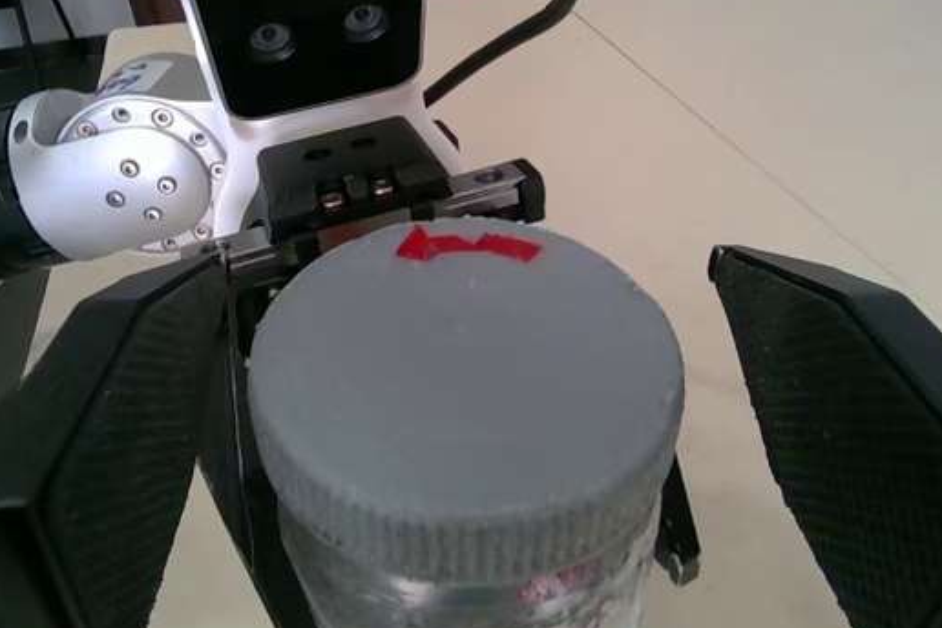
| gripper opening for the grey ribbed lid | 4.4 centimeters. |
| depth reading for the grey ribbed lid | 7.3 centimeters. |
